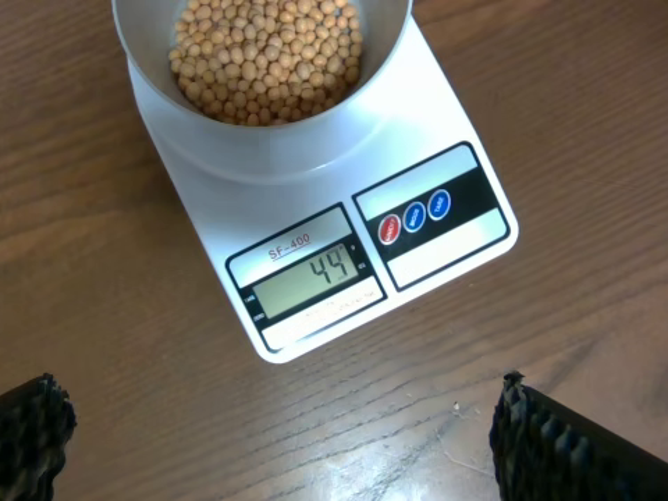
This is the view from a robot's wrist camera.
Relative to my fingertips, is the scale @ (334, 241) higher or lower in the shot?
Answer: The scale @ (334, 241) is higher in the shot.
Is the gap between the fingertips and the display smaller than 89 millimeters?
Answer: no
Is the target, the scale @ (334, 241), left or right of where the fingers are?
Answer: To bring the tool in line with the scale, nudge it right.
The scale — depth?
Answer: The depth of the scale is 232 millimeters.
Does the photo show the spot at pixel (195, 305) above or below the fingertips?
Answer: The spot at pixel (195, 305) appears above the fingertips in the photo.
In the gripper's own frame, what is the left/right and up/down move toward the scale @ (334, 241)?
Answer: The alignment correction needed for the scale @ (334, 241) in the gripper's frame is 26 millimeters right and 25 millimeters down.
